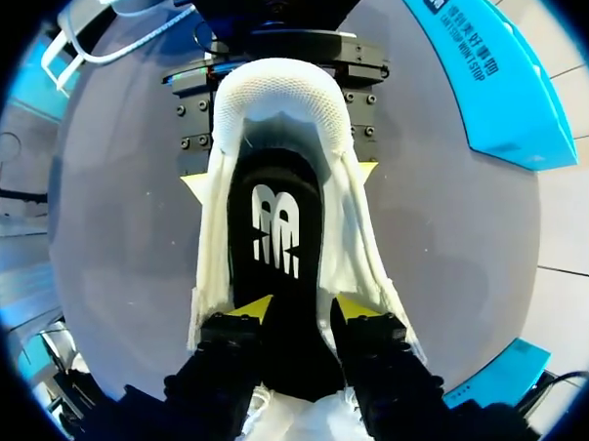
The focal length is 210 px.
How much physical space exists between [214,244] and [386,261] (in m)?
0.15

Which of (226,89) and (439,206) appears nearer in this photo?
(226,89)

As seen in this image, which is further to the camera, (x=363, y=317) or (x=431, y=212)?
(x=431, y=212)

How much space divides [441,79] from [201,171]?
1.014ft

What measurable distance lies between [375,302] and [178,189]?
17.3 centimetres

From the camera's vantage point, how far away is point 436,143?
0.17 metres

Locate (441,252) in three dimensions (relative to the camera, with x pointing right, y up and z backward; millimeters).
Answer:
(155, -34, -177)

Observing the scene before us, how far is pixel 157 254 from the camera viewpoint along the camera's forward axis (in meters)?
0.16

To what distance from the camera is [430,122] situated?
0.17 metres

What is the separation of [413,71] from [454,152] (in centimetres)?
11.4

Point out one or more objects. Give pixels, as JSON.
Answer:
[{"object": "black insole", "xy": [275, 225]}]

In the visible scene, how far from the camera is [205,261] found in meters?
0.08

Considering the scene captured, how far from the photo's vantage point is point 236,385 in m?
0.05

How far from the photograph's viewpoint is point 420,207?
0.571 feet

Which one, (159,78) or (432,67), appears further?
(432,67)

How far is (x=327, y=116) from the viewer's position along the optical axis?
6.0 centimetres

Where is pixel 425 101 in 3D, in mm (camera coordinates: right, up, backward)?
(150, 139, -174)

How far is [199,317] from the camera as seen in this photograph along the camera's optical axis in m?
0.08
